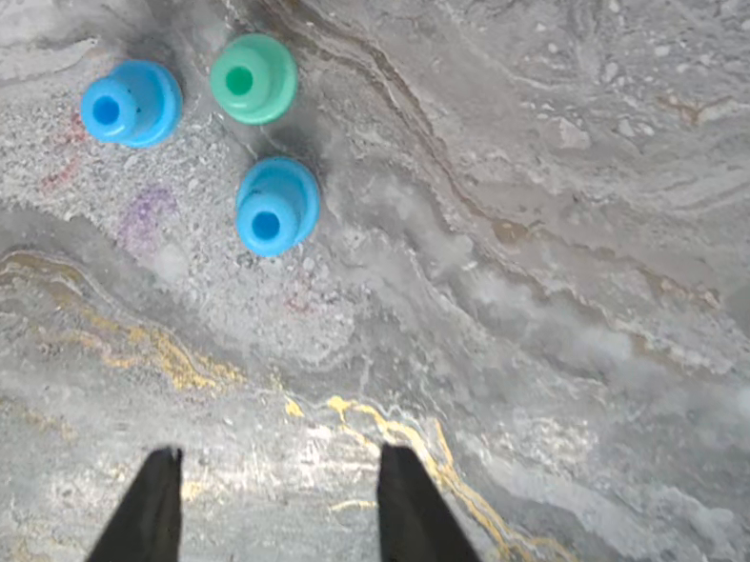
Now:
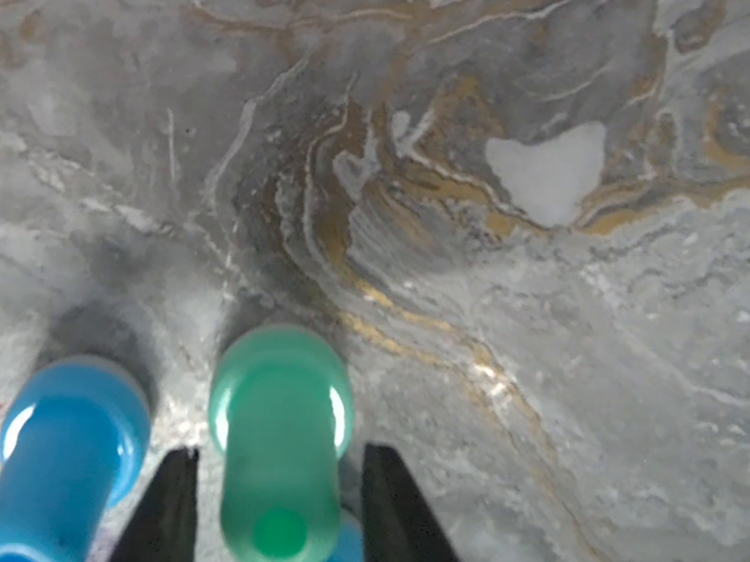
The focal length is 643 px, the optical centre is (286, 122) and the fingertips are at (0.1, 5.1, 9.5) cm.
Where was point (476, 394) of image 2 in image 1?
[378, 85]
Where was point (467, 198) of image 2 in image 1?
out of view
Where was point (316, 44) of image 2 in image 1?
out of view
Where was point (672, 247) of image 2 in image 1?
out of view
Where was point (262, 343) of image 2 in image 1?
[243, 39]
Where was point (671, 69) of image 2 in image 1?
out of view
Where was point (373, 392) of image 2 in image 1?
[315, 86]
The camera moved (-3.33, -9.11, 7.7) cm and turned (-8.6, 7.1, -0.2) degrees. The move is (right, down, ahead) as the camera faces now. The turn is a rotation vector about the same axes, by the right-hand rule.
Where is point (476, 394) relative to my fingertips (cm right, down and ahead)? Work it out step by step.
Same point in image 1: (378, 85)
Lens distortion: small
Without the rotation = (378, 85) rotated by (8.6, -7.1, 0.2) degrees = (299, -12)
Disparity in y = -12 - 394 = -406 px
Pixels from centre = -12 - 122 = -134 px
Depth = (focal length * move down - pixels from centre * move ahead) / disparity = (643 * (-9.11) - (-134) * 7.7) / (-406) = (-5857.73 - (-1031.8)) / (-406) = -4825.93 / (-406) = 11.9 cm
Right of the camera: about 3.5 cm
Down from the camera: about 4.7 cm
From the fingertips = (right, down, depth) - fingertips = (3.5, 4.7, 11.9) - (0.1, 5.1, 9.5) = (3.4, -0.4, 2.4) cm
Between the fingers? no
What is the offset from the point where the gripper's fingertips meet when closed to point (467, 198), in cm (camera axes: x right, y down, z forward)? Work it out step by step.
Same point in image 1: out of view, so can't triangulate
Depth by eye: about 11.7 cm
Right of the camera = (x - centre x) * depth / focal length = (467 - 286) * 11.7 / 643 = 3.3 cm
Down from the camera = (y - centre y) * depth / focal length = (198 - 122) * 11.7 / 643 = 1.4 cm
From the fingertips = (right, down, depth) - fingertips = (3.3, 1.4, 11.7) - (0.1, 5.1, 9.5) = (3.2, -3.7, 2.2) cm
Between the fingers? no
